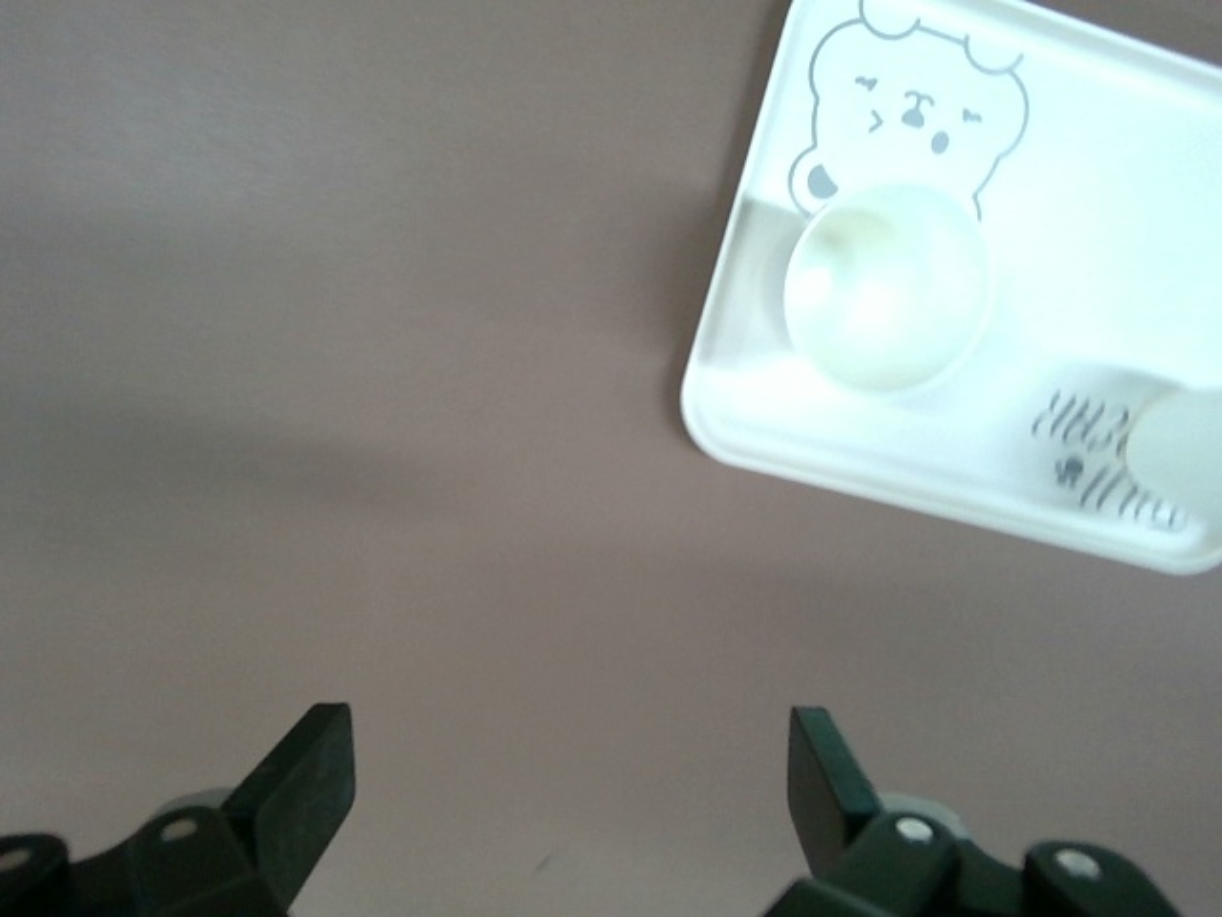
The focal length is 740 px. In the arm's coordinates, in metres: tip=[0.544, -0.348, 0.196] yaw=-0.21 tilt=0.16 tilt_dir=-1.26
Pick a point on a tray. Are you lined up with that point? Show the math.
Tray: pixel (1108, 213)
Spot straight below the gripper: (562, 503)
Offset right in the picture ≈ 0.258 m
Offset up in the picture ≈ 0.132 m
Picture right, in the arm's axes = (cos(yaw), sin(yaw)) = (cos(-0.21), sin(-0.21)) = (0.978, -0.208)
Picture up, in the arm's axes = (-sin(yaw), cos(yaw)) = (0.208, 0.978)
Move = offset right × picture right + offset up × picture up = 0.258 × (0.978, -0.208) + 0.132 × (0.208, 0.978) = (0.280, 0.075) m
Target = tip + move = (0.544, -0.348) + (0.280, 0.075) = (0.824, -0.273) m
Length of the move = √(0.280² + 0.075²) = 0.290 m
Lined up (within 0.02 m)? 0.290 ≥ 0.02, so no
